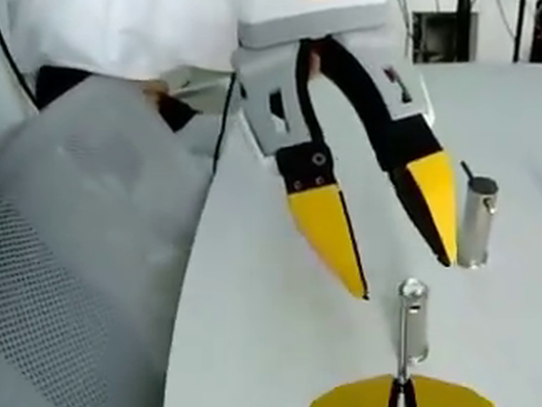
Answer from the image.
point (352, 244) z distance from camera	0.137 meters
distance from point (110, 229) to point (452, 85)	0.473 meters
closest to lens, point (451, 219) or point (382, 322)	Point (451, 219)
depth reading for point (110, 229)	0.275 meters
